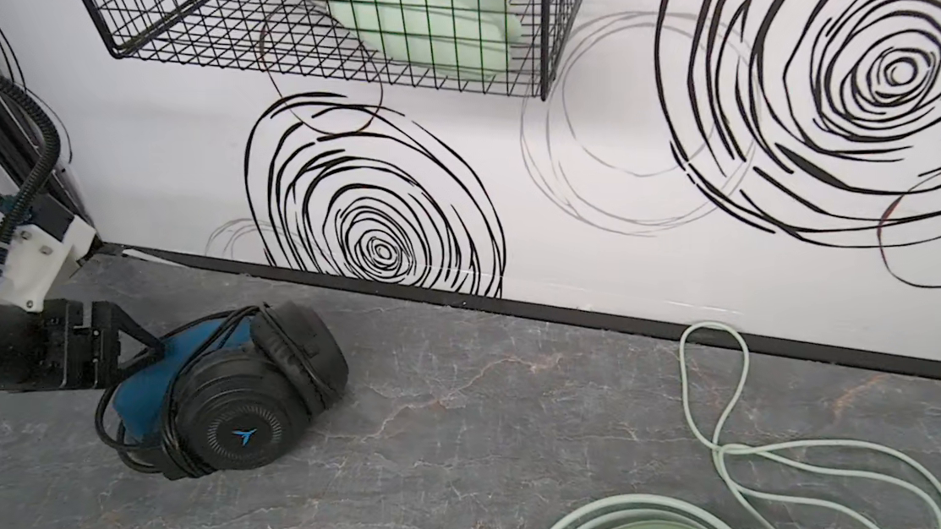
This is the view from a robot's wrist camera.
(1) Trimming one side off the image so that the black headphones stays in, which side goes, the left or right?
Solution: right
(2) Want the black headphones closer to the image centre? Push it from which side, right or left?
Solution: left
